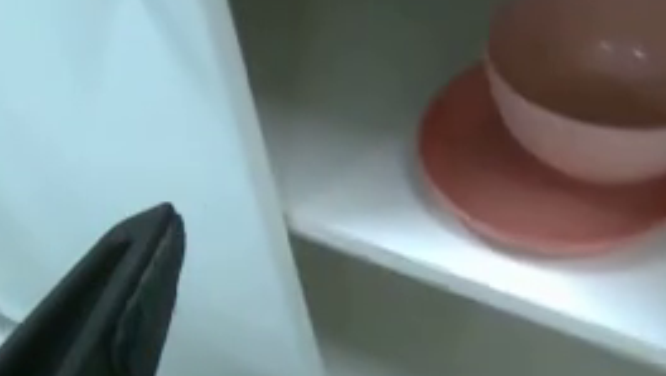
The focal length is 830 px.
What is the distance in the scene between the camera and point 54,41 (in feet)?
1.40

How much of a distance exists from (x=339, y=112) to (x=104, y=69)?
14.7 cm

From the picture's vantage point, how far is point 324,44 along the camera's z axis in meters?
0.56

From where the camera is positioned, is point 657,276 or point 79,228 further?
point 79,228

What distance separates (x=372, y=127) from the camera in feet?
1.65

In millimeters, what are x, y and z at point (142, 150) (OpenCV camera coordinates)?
(-99, -19, 461)

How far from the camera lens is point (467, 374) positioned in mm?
683

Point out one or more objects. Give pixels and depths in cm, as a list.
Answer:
- pink bowl (616, 71): 47.5 cm
- red plate (553, 190): 43.0 cm

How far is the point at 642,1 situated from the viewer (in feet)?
1.52

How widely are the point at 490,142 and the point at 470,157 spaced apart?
0.02 metres

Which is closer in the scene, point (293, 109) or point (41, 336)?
point (41, 336)

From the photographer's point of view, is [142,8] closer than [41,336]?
No

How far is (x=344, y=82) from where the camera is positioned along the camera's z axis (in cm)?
53.3

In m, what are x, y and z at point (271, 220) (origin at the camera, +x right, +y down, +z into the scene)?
(-0.032, 0.019, 0.463)

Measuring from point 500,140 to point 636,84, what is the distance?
0.290 feet

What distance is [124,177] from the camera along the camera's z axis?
1.608ft

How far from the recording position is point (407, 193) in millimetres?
466

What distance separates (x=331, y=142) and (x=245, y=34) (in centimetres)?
12.0
